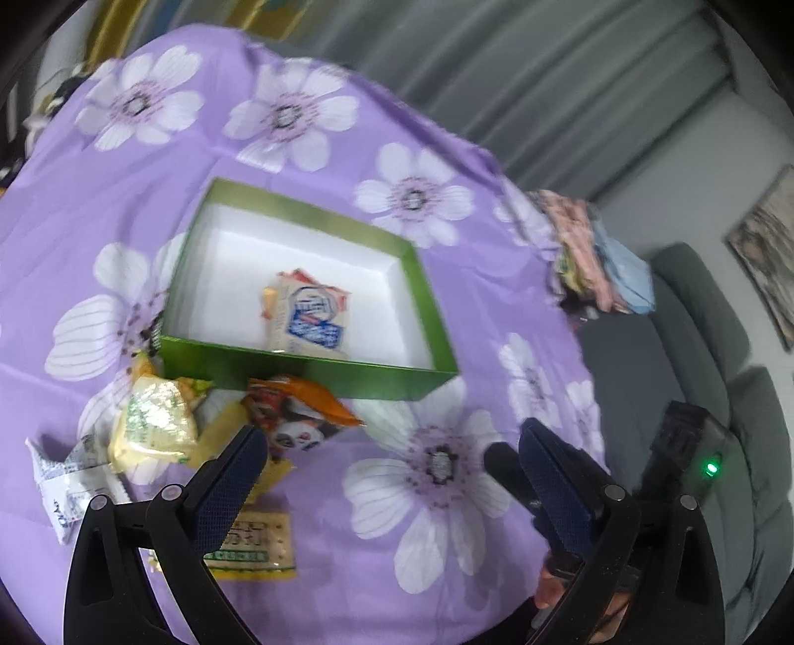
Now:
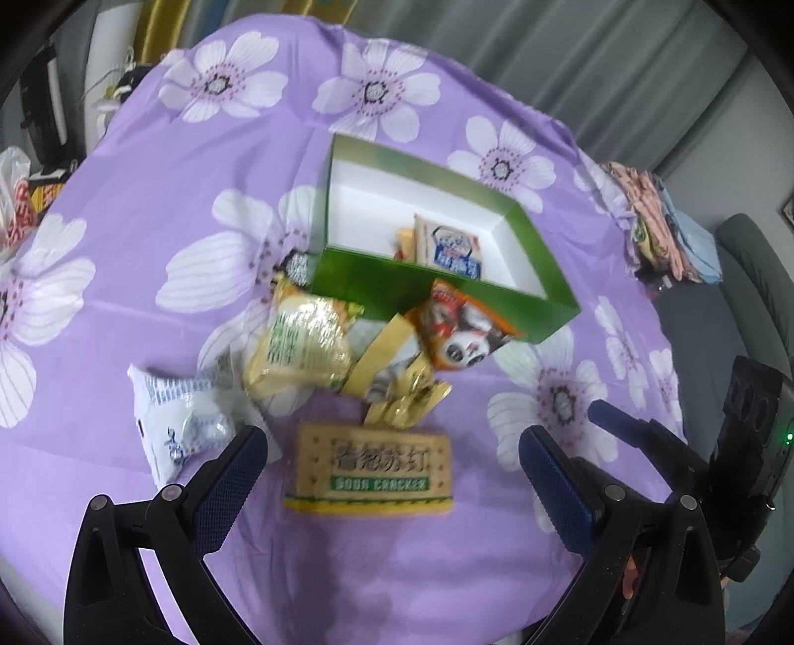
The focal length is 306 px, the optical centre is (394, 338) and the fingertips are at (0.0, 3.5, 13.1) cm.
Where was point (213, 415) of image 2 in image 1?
[81, 492]
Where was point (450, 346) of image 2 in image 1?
[279, 436]
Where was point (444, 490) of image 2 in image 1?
[285, 562]
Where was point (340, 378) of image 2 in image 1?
[186, 457]
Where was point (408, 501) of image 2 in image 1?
[249, 570]
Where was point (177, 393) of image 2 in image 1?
[55, 473]
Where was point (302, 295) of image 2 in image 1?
[152, 376]
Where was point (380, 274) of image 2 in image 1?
[218, 357]
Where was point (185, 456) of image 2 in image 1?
[69, 522]
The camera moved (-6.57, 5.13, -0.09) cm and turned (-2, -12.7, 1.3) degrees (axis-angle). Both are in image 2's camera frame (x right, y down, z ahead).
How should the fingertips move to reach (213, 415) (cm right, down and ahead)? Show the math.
In image 1: (81, 492)
Lens distortion: too large to triangulate
Depth ≈ 12.6 cm
Right of the camera ≈ -8.7 cm
Down from the camera ≈ 3.7 cm
Offset = (right, down, depth) - fingertips = (-8.7, 3.7, 12.6) - (0.0, 3.5, 13.1) = (-8.7, 0.2, -0.5) cm
Would closing now pinch that exact spot? no
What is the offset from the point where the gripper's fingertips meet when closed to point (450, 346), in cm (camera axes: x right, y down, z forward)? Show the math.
In image 1: (279, 436)
Lens distortion: too large to triangulate
Depth ≈ 19.1 cm
Right of the camera = (x - centre x) · depth / focal length = (450 - 394) · 19.1 / 306 = 3.5 cm
Down from the camera = (y - centre y) · depth / focal length = (346 - 338) · 19.1 / 306 = 0.5 cm
Offset = (right, down, depth) - fingertips = (3.5, 0.5, 19.1) - (0.0, 3.5, 13.1) = (3.5, -3.0, 6.0) cm
Would closing now pinch that exact spot? no
